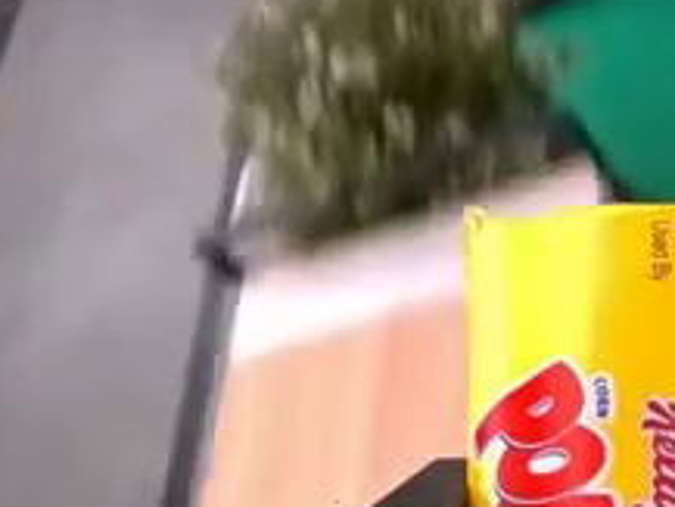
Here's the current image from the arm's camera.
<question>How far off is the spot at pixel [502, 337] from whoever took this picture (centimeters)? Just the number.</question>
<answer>9.9</answer>
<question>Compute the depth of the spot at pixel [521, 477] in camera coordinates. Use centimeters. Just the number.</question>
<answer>9.0</answer>
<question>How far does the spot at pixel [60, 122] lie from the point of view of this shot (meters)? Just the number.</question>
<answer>3.098</answer>
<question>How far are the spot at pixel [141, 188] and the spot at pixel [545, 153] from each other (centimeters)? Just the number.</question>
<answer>228.9</answer>
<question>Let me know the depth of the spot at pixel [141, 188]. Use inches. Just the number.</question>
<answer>104.6</answer>
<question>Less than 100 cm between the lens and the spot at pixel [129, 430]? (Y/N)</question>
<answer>N.</answer>
